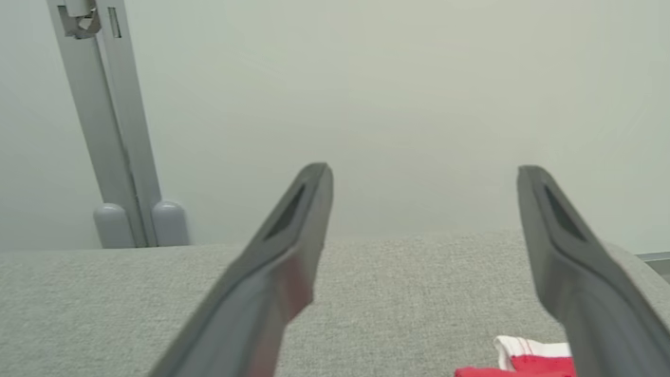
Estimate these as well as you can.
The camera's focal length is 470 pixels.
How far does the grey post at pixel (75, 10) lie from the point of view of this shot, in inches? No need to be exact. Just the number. 22
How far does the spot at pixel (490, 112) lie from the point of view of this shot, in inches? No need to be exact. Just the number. 25
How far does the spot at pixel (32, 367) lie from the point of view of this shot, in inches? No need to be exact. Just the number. 12
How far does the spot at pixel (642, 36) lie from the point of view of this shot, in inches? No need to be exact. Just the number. 23
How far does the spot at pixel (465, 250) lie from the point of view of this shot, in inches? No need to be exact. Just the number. 16
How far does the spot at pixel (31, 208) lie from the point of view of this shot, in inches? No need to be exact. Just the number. 27
